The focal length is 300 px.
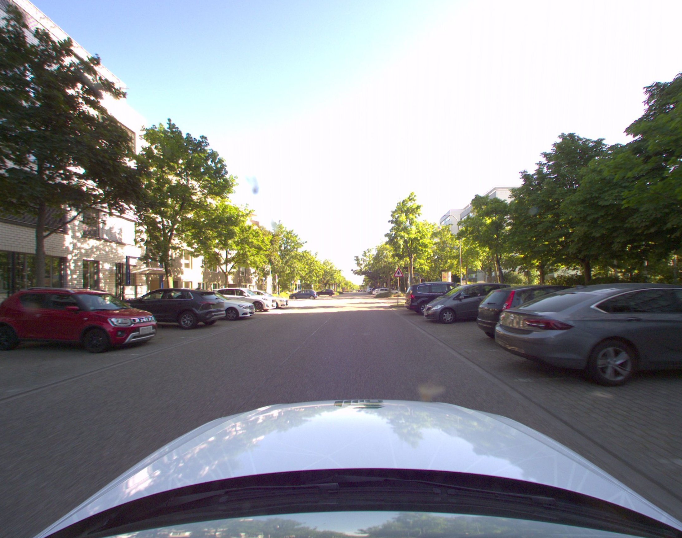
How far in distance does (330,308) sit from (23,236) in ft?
58.3

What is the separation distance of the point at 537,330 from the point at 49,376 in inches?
340

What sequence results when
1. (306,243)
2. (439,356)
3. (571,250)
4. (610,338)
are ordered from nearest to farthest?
(610,338) → (439,356) → (571,250) → (306,243)

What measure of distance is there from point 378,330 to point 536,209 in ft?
45.3

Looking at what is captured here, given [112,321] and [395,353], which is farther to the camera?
[112,321]

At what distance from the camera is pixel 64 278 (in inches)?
749

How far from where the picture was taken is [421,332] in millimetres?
10071

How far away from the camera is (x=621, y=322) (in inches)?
166

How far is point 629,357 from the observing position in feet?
13.6

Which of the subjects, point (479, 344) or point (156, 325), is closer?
point (479, 344)

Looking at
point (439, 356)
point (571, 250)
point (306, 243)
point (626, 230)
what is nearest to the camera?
point (439, 356)

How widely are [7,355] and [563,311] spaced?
475 inches

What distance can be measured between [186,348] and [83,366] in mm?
2113

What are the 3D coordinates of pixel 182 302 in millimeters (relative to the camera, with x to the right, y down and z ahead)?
(-6229, 1340, 12136)

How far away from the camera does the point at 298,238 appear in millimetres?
45335

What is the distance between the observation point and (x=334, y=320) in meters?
14.7

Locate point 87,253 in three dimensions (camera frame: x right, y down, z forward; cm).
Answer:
(-1645, -96, 2043)

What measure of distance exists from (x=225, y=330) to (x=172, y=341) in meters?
2.62

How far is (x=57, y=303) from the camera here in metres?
8.64

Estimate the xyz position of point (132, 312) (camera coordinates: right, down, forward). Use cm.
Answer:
(-589, 122, 878)

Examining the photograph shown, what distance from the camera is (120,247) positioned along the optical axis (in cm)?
2325

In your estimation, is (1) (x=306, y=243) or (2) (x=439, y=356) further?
(1) (x=306, y=243)

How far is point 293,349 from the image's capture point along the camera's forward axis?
24.8ft
